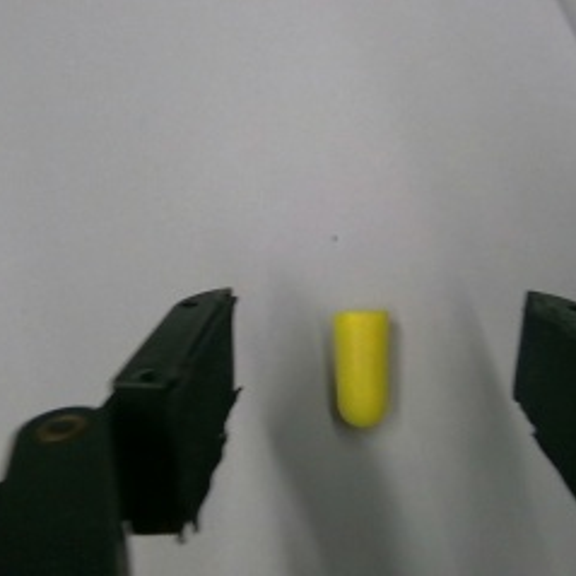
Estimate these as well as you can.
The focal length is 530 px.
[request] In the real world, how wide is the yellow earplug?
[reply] 0.012 metres.
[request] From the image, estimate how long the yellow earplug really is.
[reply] 0.025 metres.
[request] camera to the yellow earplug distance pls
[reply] 0.111 metres.
